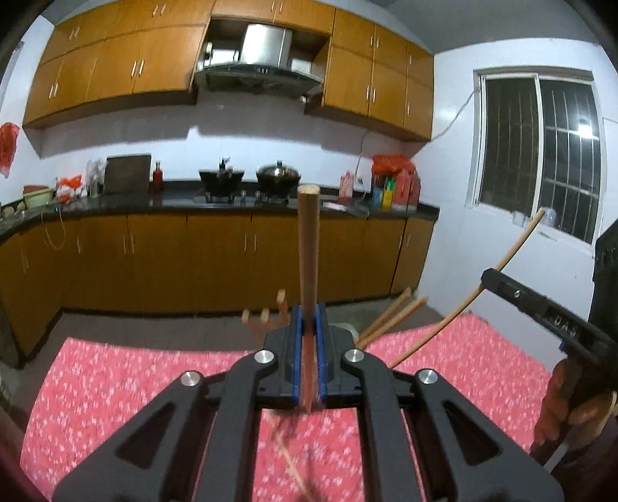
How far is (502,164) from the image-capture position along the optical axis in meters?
1.313

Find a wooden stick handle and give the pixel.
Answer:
(309, 247)

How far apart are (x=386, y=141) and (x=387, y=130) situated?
22.6 centimetres

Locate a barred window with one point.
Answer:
(542, 154)

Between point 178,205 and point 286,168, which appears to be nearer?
point 178,205

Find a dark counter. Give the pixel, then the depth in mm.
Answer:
[173, 202], 1213 mm

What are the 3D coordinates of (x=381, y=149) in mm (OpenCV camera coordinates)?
(707, -987, 2105)

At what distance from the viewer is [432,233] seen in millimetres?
1932

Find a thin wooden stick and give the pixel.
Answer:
(514, 247)

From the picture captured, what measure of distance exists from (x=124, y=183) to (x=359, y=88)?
191.2 cm

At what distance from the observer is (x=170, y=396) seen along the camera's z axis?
2.12 inches

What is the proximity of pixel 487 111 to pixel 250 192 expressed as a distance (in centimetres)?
203.0

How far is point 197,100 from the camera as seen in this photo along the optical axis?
141.6cm

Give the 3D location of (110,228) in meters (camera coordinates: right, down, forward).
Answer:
(-1.151, -0.132, 1.023)

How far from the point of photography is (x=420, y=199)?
2045 millimetres

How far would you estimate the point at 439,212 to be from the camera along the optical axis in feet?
6.088

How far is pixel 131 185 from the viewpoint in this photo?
1387mm

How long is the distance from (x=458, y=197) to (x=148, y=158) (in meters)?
2.464

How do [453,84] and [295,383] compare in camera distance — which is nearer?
[295,383]

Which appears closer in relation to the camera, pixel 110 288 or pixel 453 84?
pixel 110 288

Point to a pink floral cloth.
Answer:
(115,379)

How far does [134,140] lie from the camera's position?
1.332m
